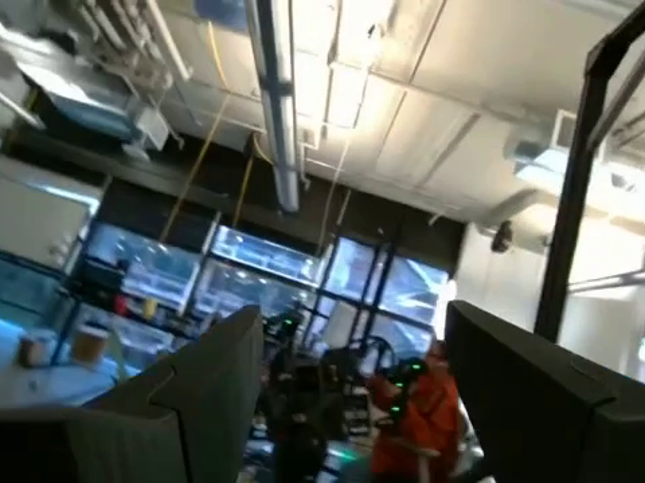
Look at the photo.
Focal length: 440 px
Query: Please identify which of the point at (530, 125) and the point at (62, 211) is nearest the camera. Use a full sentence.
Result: The nearer to the camera, of the point at (530, 125) and the point at (62, 211), is the point at (530, 125).
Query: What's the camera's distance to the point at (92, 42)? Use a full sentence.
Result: From where the picture was taken, the point at (92, 42) is about 10.5 feet away.
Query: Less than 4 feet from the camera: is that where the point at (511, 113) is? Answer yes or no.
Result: No
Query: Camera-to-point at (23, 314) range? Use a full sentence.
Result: The point at (23, 314) has a depth from the camera of 13.2 feet.
